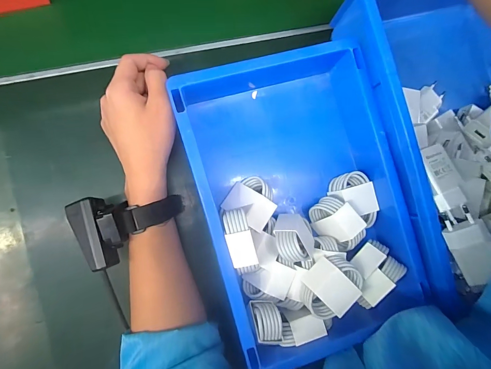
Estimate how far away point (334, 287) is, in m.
0.299
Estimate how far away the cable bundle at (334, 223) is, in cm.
33.6
